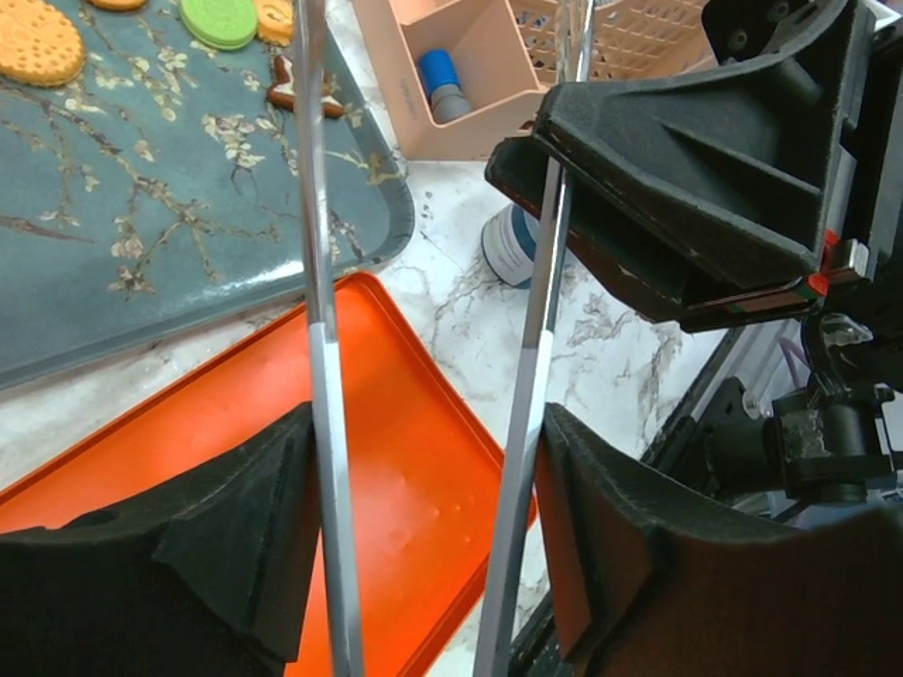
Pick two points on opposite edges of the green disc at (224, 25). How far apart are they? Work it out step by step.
True size: about 4.1 cm
Edge pixels: (185, 25), (256, 25)
Size in pixels = 256 - 185 = 71 px
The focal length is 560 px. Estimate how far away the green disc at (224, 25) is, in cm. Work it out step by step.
Distance from the camera = focal length * true size / size in pixels = 560 * 4.1 / 71 = 32.3 cm
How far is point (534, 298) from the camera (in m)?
0.132
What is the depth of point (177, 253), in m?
0.294
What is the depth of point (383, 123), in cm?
40.6
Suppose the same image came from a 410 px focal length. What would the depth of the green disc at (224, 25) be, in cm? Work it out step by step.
Distance from the camera = focal length * true size / size in pixels = 410 * 4.1 / 71 = 23.7 cm
